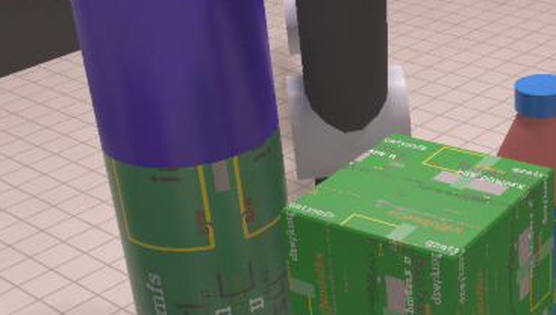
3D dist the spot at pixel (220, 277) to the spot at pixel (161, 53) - 11.9cm
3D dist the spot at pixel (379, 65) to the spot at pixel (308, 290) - 18.1cm
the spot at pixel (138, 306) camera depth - 58.4cm
